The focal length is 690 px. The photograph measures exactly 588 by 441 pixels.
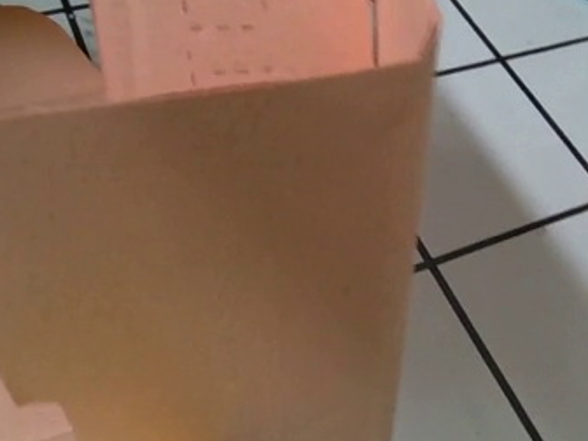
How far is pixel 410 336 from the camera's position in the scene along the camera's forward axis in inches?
10.38

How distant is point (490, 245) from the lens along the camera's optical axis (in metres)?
0.291

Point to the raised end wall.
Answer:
[200, 237]

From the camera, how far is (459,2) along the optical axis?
1.277ft

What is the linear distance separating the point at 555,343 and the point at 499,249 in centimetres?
4.8

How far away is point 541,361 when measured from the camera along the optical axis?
0.260 metres

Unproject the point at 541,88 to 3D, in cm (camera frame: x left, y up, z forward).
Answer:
(-13.0, 6.9, 35.2)

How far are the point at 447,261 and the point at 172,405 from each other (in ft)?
0.712

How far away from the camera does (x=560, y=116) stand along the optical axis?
1.116 ft

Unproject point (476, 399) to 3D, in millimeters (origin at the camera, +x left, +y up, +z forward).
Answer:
(-68, -67, 250)

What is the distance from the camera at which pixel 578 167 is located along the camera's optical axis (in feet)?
1.052

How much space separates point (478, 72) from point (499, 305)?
0.139 m

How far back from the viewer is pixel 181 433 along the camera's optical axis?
0.087 m

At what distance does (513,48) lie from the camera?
36.9 centimetres
